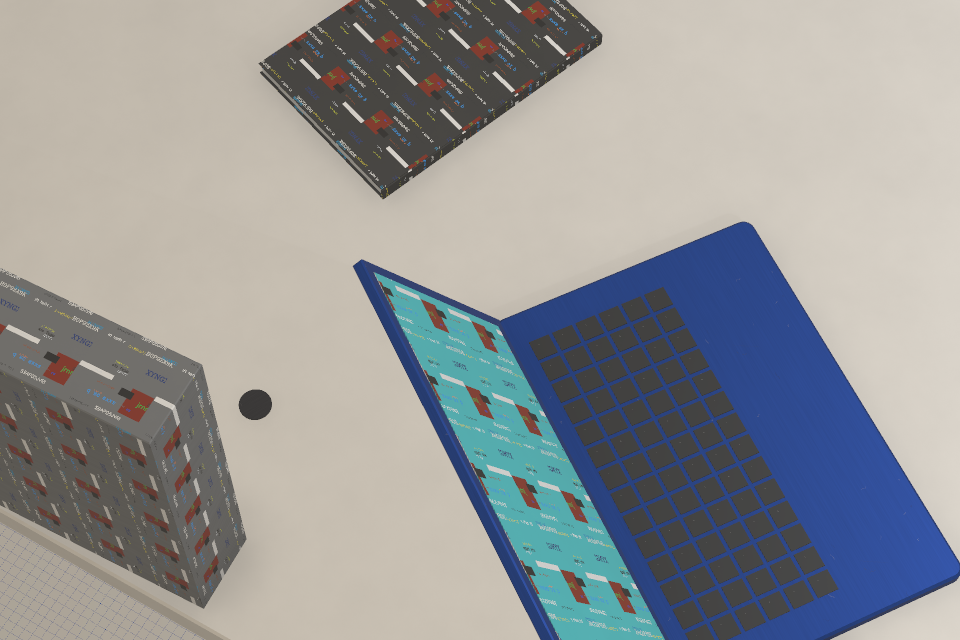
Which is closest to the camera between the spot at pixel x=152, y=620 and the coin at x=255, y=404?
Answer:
The coin at x=255, y=404.
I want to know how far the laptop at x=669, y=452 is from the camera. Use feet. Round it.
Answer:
5 feet.
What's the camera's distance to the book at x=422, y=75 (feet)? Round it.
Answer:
5 feet.
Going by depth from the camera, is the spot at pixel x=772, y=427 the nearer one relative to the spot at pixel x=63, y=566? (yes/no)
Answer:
Yes.
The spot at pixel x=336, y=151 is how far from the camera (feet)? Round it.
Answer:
5 feet.
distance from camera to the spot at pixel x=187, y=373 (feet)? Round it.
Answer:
4 feet.
